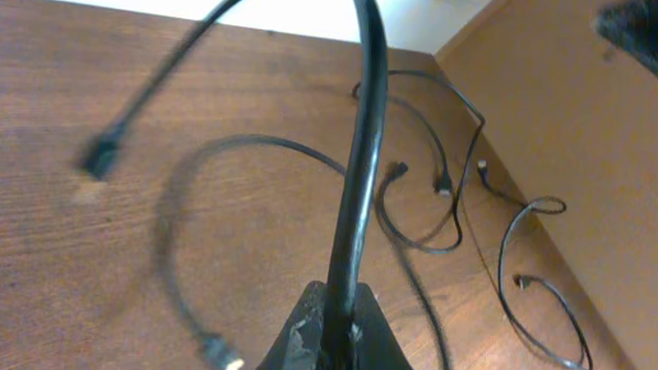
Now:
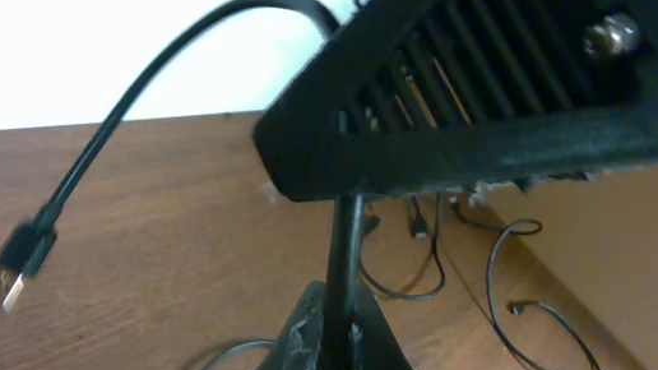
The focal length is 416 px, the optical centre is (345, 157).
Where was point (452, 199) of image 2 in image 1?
[481, 164]
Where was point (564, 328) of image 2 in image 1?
[563, 309]
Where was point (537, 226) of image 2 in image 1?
[561, 206]
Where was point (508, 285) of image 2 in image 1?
[517, 258]
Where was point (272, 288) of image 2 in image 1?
[294, 213]
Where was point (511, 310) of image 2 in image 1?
[517, 282]
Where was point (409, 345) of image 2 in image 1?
[417, 293]
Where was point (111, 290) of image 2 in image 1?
[140, 181]
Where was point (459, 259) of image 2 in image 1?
[477, 223]
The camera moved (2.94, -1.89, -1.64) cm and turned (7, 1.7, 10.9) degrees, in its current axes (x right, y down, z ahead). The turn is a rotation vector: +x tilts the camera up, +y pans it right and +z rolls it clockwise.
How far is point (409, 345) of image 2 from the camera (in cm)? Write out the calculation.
Same point in image 1: (417, 293)
Lens distortion: small
Corrected for the turn = (417, 293) rotated by (-7, -1.7, -10.9) degrees = (438, 335)
Disparity in x = 438 - 409 = 29 px
Pixels from centre = 438 - 345 = 93 px
Depth = (focal length · move right - pixels from centre · move ahead) / disparity = (416 · 2.94 - 93 · (-1.64)) / 29 = (1223.04 - (-152.52)) / 29 = 1375.56 / 29 = 47.4 cm
